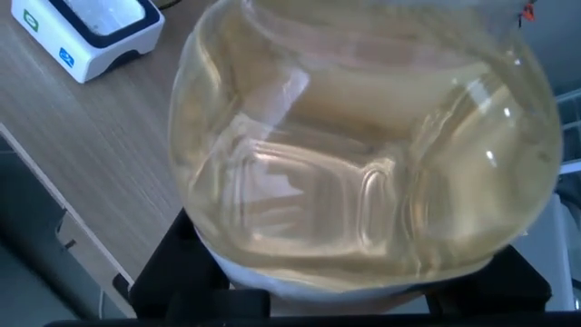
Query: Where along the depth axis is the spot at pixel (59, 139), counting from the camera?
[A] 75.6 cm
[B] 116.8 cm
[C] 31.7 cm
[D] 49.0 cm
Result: [C] 31.7 cm
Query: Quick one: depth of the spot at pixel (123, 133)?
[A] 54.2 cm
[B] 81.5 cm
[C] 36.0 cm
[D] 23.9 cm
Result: [C] 36.0 cm
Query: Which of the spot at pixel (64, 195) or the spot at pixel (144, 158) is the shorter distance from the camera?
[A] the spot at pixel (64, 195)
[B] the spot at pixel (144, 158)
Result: [A] the spot at pixel (64, 195)
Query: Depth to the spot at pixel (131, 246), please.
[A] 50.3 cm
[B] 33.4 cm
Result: [B] 33.4 cm
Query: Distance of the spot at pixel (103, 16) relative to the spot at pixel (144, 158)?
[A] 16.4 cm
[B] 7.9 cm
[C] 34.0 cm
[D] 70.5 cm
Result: [A] 16.4 cm
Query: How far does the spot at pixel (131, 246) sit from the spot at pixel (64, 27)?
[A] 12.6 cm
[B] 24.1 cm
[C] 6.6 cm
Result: [B] 24.1 cm
